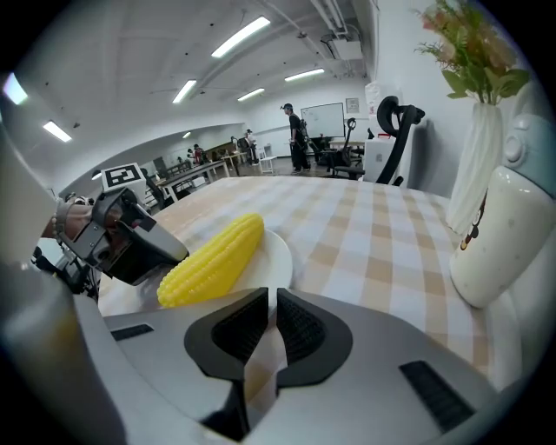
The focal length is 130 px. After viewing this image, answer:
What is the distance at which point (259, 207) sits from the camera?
26.6 centimetres

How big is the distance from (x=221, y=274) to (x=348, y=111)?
543.6 centimetres

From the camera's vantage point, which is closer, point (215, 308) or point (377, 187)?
point (215, 308)

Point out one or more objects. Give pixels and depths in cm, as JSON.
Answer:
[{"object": "corn", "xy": [213, 259], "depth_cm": 11.4}]

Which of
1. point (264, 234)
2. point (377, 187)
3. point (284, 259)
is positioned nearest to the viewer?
point (284, 259)

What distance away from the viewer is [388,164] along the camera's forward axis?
0.373 metres

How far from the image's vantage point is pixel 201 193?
44.8 cm

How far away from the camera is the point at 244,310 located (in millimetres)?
71

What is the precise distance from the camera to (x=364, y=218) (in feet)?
0.585

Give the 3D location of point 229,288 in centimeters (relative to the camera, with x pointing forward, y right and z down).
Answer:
(12.7, -4.9, 7.0)

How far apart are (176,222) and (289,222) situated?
0.897 ft

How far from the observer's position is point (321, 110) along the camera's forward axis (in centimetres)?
275.2

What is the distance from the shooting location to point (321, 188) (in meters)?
0.298

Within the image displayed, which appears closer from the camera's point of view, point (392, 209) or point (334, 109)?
point (392, 209)

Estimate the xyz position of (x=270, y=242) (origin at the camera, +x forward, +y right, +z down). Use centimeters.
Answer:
(16.0, -0.6, 2.3)

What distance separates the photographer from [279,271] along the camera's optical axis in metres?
0.134

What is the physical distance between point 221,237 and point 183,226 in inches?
7.40

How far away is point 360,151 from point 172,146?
19.419ft
